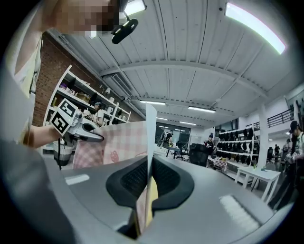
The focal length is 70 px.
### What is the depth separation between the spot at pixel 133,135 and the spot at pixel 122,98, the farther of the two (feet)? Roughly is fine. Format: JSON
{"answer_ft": 11}

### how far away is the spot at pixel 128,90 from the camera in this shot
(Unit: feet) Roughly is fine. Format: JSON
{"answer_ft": 9}

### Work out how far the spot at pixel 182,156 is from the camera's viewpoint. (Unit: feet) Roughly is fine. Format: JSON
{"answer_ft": 14}

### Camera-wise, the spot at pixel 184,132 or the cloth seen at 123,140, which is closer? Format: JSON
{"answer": "cloth seen at 123,140"}

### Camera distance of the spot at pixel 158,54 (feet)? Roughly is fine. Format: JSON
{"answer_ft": 4}

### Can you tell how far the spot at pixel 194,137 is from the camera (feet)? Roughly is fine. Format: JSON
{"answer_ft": 14}

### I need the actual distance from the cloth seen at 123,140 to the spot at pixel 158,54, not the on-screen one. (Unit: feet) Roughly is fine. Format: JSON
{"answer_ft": 6}

